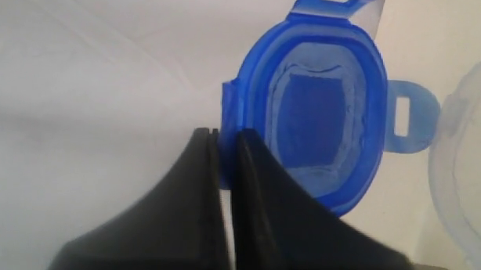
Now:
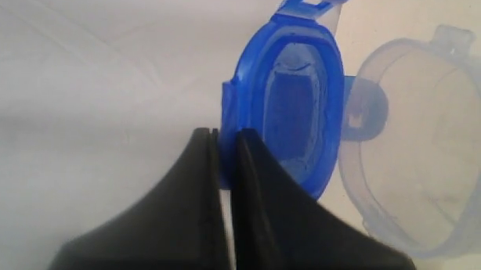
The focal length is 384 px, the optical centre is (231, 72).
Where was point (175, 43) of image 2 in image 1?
[207, 44]
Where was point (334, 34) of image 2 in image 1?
[372, 35]
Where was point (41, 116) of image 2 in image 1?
[66, 117]
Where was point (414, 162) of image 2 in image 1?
[470, 180]
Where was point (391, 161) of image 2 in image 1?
[441, 178]
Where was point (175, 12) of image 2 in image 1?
[208, 12]
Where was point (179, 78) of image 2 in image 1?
[210, 81]
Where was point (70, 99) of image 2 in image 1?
[97, 100]
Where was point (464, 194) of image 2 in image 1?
out of view
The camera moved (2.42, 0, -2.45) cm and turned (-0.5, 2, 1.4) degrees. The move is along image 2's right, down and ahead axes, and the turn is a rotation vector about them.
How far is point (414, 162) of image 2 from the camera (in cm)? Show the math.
Same point in image 1: (470, 180)
Lens distortion: small
Corrected for the turn = (470, 180) rotated by (0.5, -2, -1.4) degrees = (454, 169)
Shift in x = 454 - 414 = 40 px
Pixels from centre = 454 - 231 = 223 px
Depth = (focal length * move right - pixels from centre * move ahead) / shift = (384 * 2.42 - 223 * (-2.45)) / 40 = (929.28 - (-546.35)) / 40 = 1475.63 / 40 = 36.9 cm
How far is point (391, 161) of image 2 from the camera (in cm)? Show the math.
Same point in image 1: (441, 178)
Lens distortion: small
Corrected for the turn = (441, 178) rotated by (0.5, -2, -1.4) degrees = (426, 168)
Shift in x = 426 - 391 = 35 px
Pixels from centre = 426 - 231 = 195 px
Depth = (focal length * move right - pixels from centre * move ahead) / shift = (384 * 2.42 - 195 * (-2.45)) / 35 = (929.28 - (-477.75)) / 35 = 1407.03 / 35 = 40.2 cm
